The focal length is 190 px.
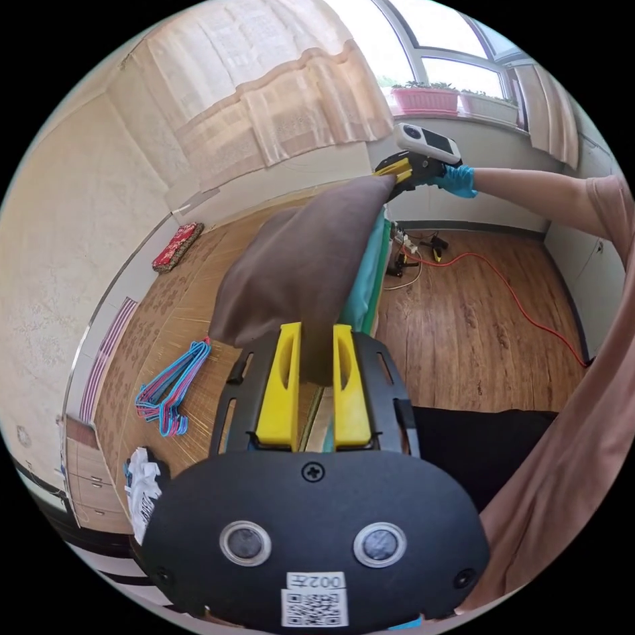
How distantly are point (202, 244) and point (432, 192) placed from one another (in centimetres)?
183.9

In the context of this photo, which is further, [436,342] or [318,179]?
[318,179]

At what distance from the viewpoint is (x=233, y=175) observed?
1.13m

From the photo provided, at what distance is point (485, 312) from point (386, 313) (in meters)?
0.61

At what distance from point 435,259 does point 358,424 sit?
1410 mm

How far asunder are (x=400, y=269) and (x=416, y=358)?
0.59 m

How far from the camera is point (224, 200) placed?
4.376 feet

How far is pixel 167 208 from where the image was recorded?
1501 mm

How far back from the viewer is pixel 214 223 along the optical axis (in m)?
1.53

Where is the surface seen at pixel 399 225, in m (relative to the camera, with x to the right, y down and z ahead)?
(0.660, -0.751, 1.359)

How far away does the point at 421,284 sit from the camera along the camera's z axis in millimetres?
1078

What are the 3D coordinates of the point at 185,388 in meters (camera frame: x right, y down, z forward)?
(-0.445, 0.234, 0.520)

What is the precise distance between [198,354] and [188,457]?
12.85 inches

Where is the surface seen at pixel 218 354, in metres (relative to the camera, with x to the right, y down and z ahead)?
(-0.329, 0.121, 0.577)

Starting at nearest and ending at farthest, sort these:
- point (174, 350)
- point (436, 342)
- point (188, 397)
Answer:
point (188, 397) < point (174, 350) < point (436, 342)

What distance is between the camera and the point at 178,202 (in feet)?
4.70

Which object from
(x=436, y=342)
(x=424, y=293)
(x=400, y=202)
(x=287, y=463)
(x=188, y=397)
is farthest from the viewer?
(x=400, y=202)

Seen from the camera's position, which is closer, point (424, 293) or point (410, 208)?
point (424, 293)

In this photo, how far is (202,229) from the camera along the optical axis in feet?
5.13

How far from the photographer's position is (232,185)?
1205 mm

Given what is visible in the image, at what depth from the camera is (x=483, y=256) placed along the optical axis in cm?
101.7

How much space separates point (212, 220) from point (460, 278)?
6.887 ft

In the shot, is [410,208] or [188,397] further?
[410,208]
